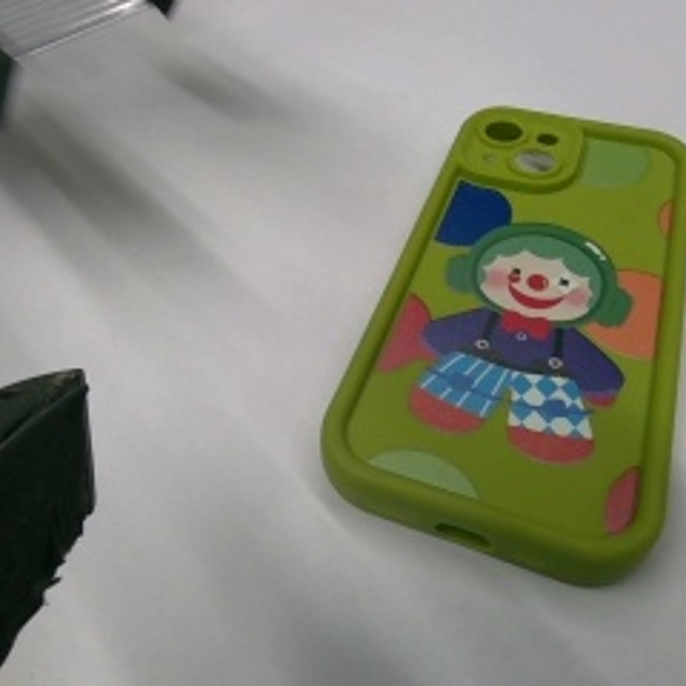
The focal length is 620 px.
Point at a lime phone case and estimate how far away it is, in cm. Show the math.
Pixel: (498, 421)
Edges: (392, 280), (675, 379)
Apparent size = √((675 − 392)² + (379 − 280)²) = 300 px
Actual size ≈ 7.4 cm
Depth = focal length × actual size / apparent size = 620 × 7.4 / 300 = 15.3 cm
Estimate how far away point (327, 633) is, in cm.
12.7
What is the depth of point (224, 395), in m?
0.167
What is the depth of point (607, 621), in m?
0.124
